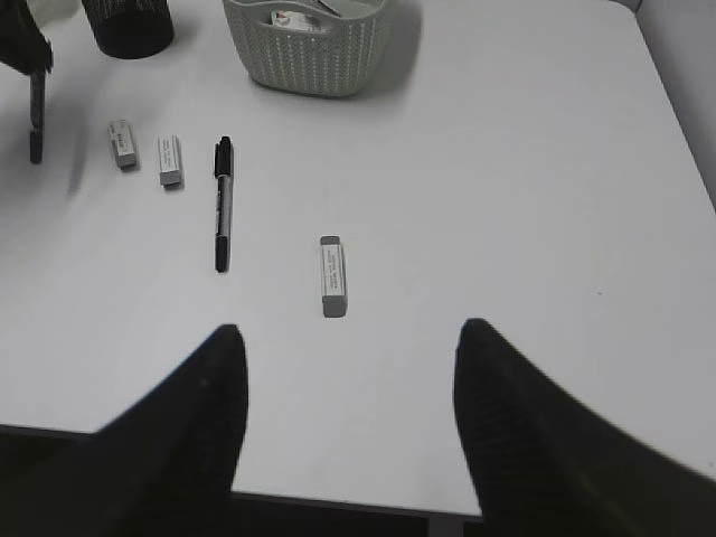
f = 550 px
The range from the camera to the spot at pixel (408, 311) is 38.6 cm.
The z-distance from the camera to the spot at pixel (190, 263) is 40.5 cm.
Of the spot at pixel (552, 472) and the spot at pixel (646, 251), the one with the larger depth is the spot at pixel (646, 251).
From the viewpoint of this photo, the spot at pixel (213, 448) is 9.5 cm away.
